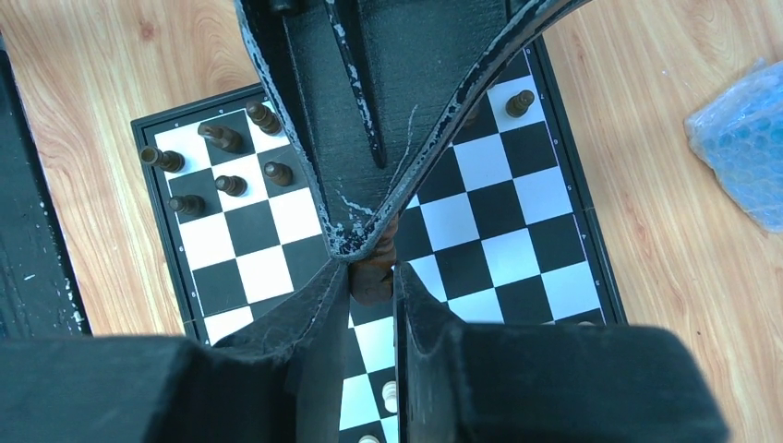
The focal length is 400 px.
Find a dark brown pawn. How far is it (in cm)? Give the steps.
Location: (167, 161)
Edges: (139, 154), (184, 164)
Apparent size = sqrt((184 - 139)^2 + (164 - 154)^2) = 46 px
Actual size: about 3.2 cm
Distance from the camera = focal length * actual size / apparent size = 400 * 3.2 / 46 = 27.8 cm
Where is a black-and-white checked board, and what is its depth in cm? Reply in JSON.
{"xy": [499, 240], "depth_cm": 29.1}
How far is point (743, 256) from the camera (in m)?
0.307
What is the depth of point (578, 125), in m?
0.312
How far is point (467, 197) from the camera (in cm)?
29.2
